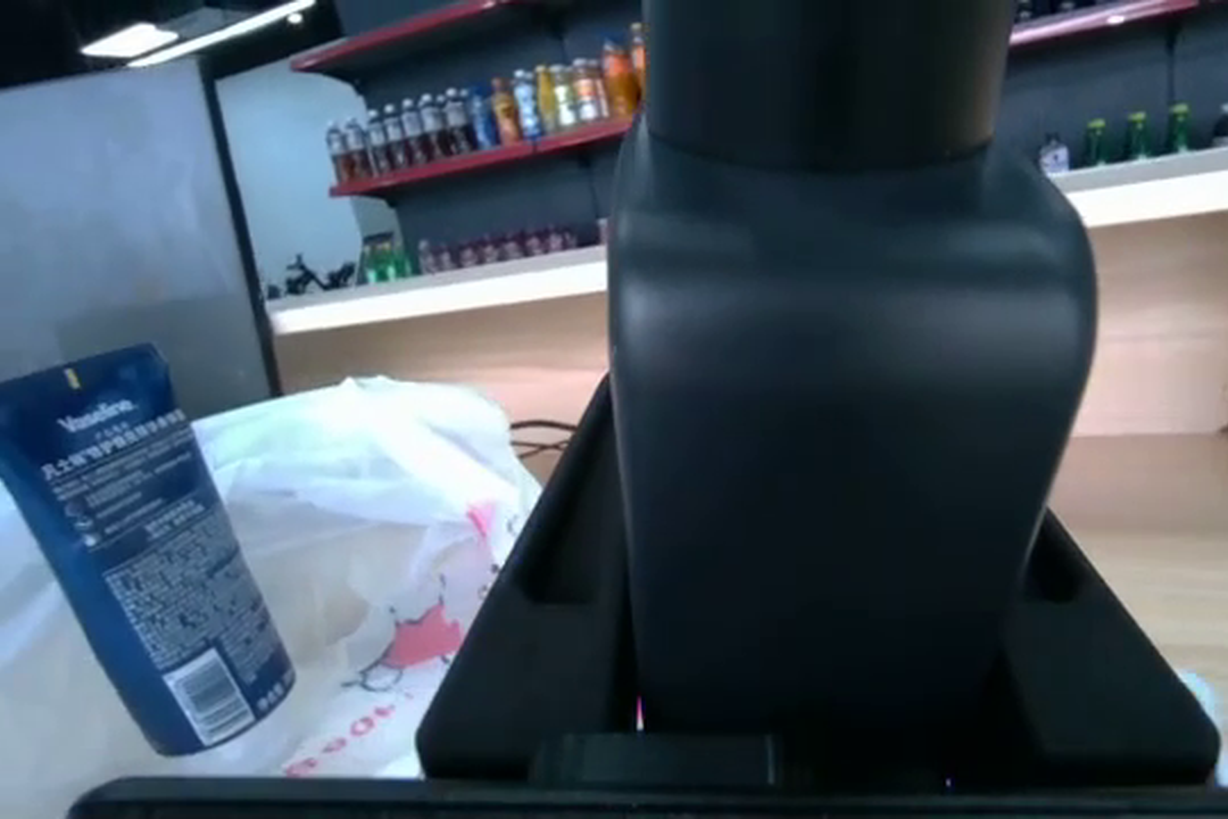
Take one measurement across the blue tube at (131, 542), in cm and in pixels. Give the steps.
Physical size ≈ 17.1 cm
Edges: (58, 367), (216, 744)
Size in the image = √((216 − 58)² + (744 − 367)²) = 409 px
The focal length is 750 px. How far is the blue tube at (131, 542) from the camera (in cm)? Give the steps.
Depth = focal length × physical size / size in the image = 750 × 17.1 / 409 = 31.4 cm
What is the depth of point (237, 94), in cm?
377.4
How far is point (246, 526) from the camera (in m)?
0.392
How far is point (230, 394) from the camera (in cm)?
59.9
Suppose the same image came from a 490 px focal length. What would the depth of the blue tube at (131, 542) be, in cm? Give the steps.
Depth = focal length × physical size / size in the image = 490 × 17.1 / 409 = 20.5 cm
